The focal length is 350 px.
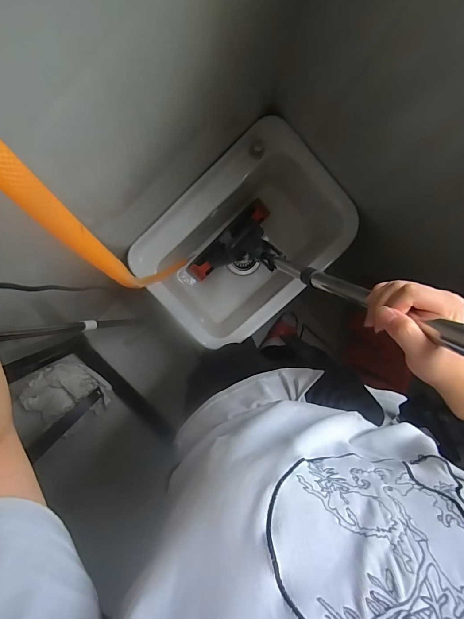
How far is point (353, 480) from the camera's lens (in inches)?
8.42

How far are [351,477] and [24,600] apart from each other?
7.49 inches

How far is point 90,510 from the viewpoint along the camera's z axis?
115.0 cm

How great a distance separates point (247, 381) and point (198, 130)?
68.2cm

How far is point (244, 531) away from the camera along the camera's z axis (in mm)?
178

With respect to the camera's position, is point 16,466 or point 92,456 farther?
point 92,456

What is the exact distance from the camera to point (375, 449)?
0.871 ft

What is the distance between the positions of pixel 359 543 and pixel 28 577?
0.17 m

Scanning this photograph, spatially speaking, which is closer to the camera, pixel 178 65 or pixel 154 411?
pixel 178 65

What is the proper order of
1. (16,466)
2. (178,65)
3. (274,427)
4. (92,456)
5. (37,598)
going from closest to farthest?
(37,598)
(16,466)
(274,427)
(178,65)
(92,456)

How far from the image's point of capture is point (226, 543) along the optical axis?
0.575 feet

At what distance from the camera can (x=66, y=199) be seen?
2.571 ft

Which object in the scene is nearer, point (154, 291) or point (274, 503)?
point (274, 503)

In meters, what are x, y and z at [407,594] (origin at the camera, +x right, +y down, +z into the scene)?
(0.080, 0.130, 0.155)

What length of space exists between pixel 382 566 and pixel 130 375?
121.4cm

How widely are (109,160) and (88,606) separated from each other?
2.746ft

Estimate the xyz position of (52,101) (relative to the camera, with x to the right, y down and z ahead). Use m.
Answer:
(-0.340, -0.390, 0.670)

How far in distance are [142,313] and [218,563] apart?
3.890 feet

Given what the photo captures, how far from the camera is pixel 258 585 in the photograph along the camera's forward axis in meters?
0.16

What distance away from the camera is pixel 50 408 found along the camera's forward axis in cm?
123.4

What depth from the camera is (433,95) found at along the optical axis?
0.83m

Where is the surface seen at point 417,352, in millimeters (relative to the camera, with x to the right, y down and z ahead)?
(149, 36, 290)

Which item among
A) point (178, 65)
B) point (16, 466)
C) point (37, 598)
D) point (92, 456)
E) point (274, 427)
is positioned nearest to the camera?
point (37, 598)
